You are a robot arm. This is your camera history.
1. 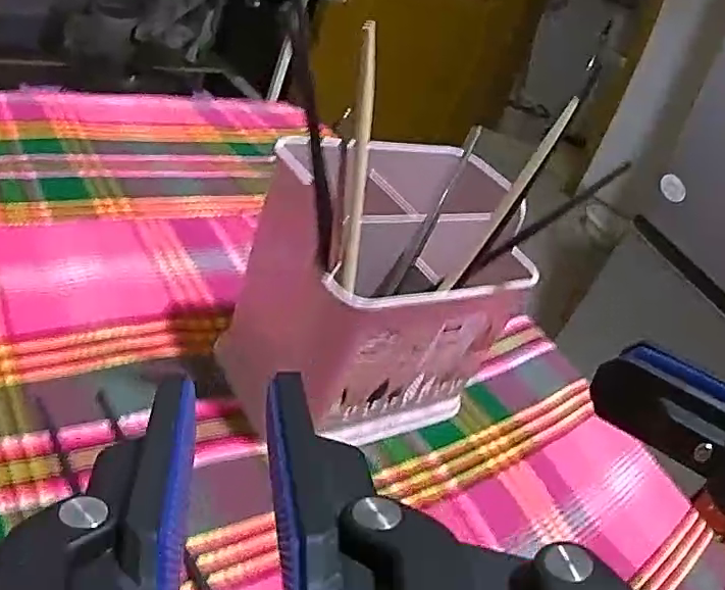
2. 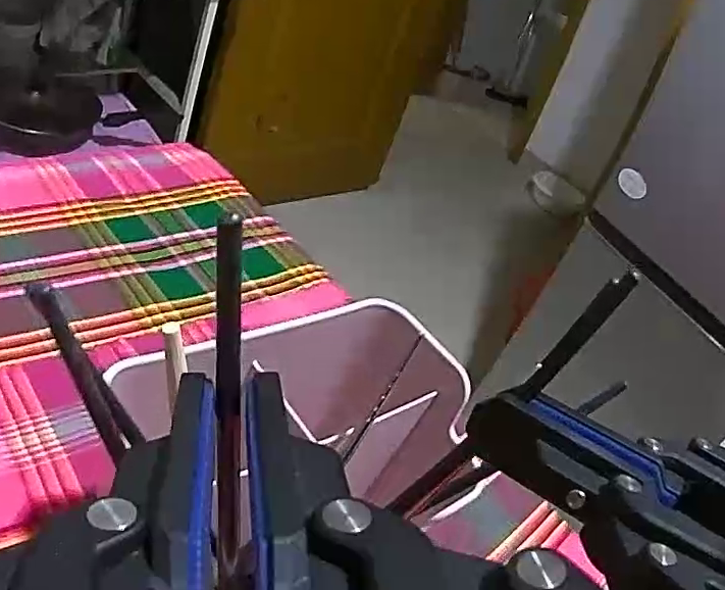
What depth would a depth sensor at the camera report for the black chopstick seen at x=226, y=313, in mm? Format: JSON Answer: {"answer_mm": 115}
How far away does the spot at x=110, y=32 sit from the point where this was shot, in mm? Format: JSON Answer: {"answer_mm": 1345}
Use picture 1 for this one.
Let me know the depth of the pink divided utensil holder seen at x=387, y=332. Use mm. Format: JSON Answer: {"answer_mm": 301}
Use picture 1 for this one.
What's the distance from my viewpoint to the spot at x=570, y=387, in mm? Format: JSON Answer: {"answer_mm": 475}
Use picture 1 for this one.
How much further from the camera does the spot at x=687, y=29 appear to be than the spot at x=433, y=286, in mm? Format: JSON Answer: {"answer_mm": 2179}
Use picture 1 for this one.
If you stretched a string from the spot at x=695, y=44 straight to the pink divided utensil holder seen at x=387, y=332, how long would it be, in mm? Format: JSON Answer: {"answer_mm": 2922}
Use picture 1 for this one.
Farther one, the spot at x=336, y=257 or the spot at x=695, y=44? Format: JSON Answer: {"answer": "spot at x=695, y=44"}
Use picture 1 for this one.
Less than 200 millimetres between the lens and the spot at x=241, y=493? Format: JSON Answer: {"answer": false}
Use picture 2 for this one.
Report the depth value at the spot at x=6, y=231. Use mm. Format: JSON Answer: {"answer_mm": 427}
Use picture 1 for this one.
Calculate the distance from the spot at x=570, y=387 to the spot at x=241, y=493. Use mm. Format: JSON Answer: {"answer_mm": 286}
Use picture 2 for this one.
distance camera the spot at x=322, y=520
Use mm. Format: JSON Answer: {"answer_mm": 80}
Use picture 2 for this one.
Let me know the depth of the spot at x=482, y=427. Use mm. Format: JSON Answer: {"answer_mm": 163}
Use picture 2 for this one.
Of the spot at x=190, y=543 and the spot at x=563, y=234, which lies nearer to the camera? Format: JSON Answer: {"answer": "spot at x=190, y=543"}
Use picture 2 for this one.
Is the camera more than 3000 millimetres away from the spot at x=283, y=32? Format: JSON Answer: {"answer": false}
